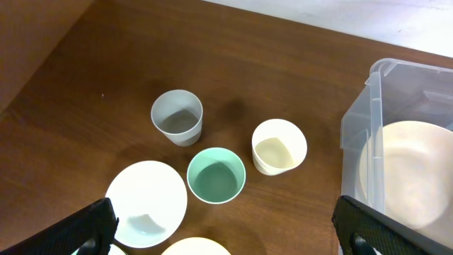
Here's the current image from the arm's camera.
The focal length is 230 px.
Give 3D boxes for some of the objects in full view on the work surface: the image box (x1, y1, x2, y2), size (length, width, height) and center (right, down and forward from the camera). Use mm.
1. green cup: [187, 147, 246, 204], [81, 68, 72], [-14, 78, 357] mm
2. gray cup: [151, 90, 203, 147], [78, 78, 86], [-75, -7, 389] mm

